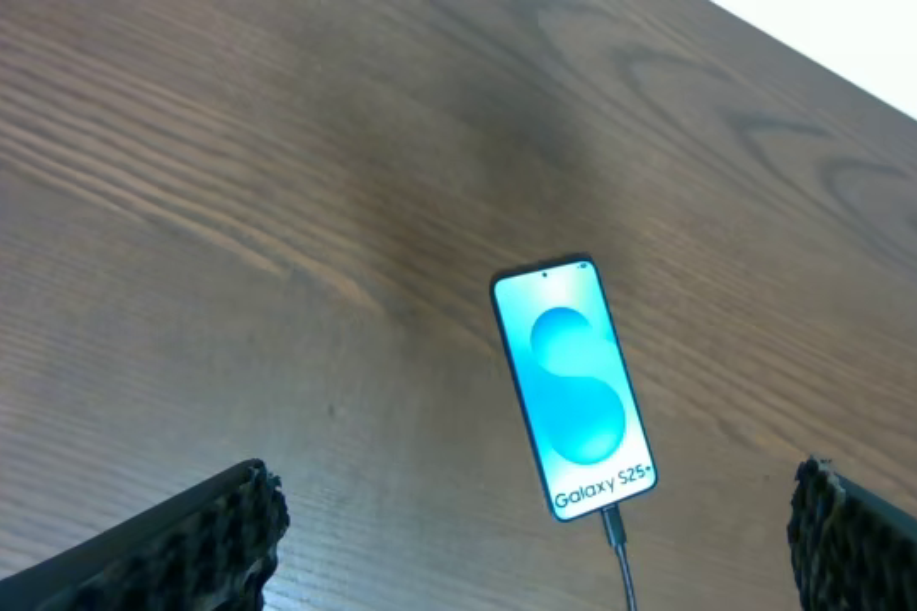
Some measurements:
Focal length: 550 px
Q1. Confirm or deny: the phone is wider than 20 cm. Reply YES or NO.
A1. NO

Q2. What does the phone measure lengthwise? [centimeters] Just the number.
A2. 16.2

